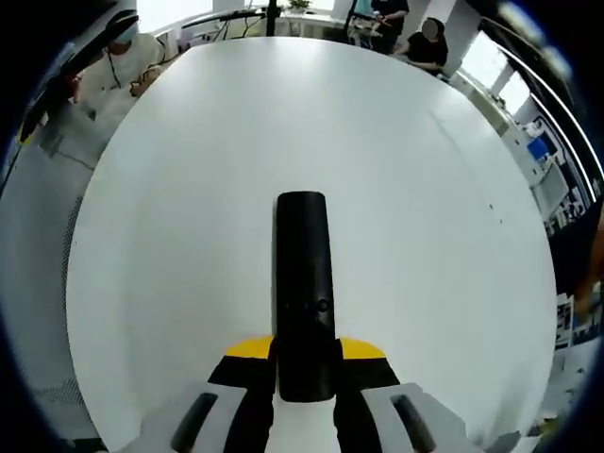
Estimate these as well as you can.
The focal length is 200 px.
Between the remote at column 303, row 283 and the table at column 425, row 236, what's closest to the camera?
remote
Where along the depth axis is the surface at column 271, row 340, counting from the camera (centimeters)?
10.4
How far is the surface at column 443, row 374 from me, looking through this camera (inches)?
4.9
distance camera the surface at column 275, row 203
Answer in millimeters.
159
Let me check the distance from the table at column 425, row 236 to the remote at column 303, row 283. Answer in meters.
0.133
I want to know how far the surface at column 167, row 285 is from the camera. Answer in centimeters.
12.4
